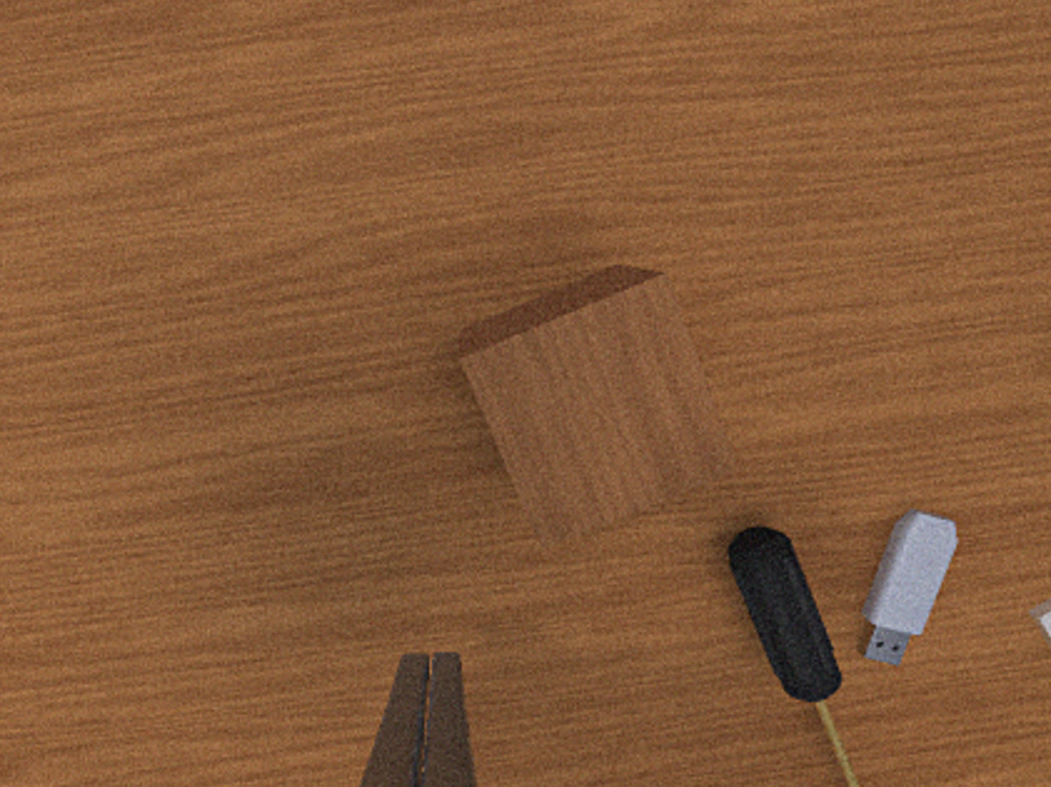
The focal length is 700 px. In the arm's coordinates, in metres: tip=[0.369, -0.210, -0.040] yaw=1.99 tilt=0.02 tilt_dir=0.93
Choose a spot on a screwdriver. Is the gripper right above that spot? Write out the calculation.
Screwdriver: at (792, 635)
Where the gripper would land: (436, 562)
Gap right in the picture: about 0.105 m
Gap up in the picture: about -0.016 m
Picture right, in the arm's axes = (cos(yaw), sin(yaw)) = (cos(1.99), sin(1.99)) = (-0.407, 0.913)
Picture up, in the arm's axes = (-sin(yaw), cos(yaw)) = (-0.913, -0.407)
Move = gap right * picture right + gap up * picture up = 0.105 * (-0.407, 0.913) + (-0.016) * (-0.913, -0.407) = (-0.028, 0.102) m
New position = tip + move = (0.369, -0.210) + (-0.028, 0.102) = (0.341, -0.108) m
Length of the move = sqrt((-0.028)^2 + 0.102^2) = 0.106 m
Lined up (within 0.02 m)? 0.106 >= 0.02, so no
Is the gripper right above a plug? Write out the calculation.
Plug: at (907, 583)
Where the gripper would land: (436, 562)
Gap right in the picture: about 0.145 m
Gap up in the picture: about -0.007 m
Picture right, in the arm's axes = (cos(yaw), sin(yaw)) = (cos(1.99), sin(1.99)) = (-0.407, 0.913)
Picture up, in the arm's axes = (-sin(yaw), cos(yaw)) = (-0.913, -0.407)
Move = gap right * picture right + gap up * picture up = 0.145 * (-0.407, 0.913) + (-0.007) * (-0.913, -0.407) = (-0.053, 0.135) m
New position = tip + move = (0.369, -0.210) + (-0.053, 0.135) = (0.316, -0.075) m
Length of the move = sqrt((-0.053)^2 + 0.135^2) = 0.145 m
Lined up (within 0.02 m)? 0.145 >= 0.02, so no
